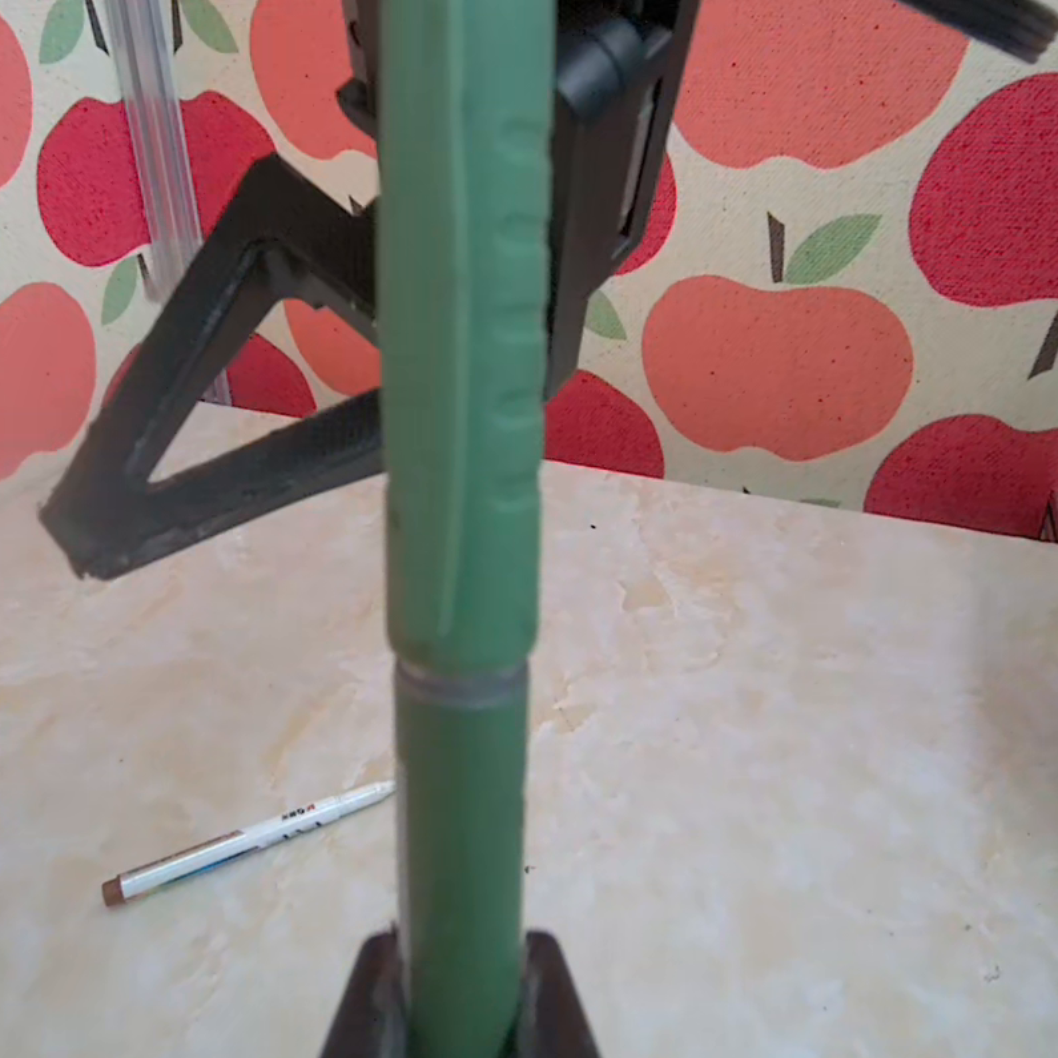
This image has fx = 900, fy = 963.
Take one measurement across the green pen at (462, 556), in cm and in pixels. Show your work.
Real span ≈ 1.1 cm
Edge pixels: (387, 555), (538, 559)
Span in the image = √((538 − 387)² + (559 − 555)²) = 151 px
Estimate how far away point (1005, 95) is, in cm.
53.3
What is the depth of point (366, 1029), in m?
0.077
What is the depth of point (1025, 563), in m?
0.539
